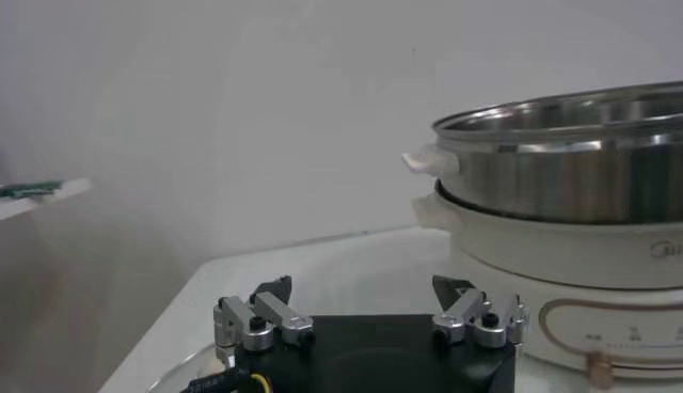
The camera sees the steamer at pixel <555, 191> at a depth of 25.4 centimetres.
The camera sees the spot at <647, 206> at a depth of 23.1 centimetres.
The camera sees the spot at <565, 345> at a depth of 27.9 centimetres.
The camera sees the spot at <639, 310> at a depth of 25.1 centimetres.
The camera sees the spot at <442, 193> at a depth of 35.3 centimetres.
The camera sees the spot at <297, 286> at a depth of 54.3 centimetres.
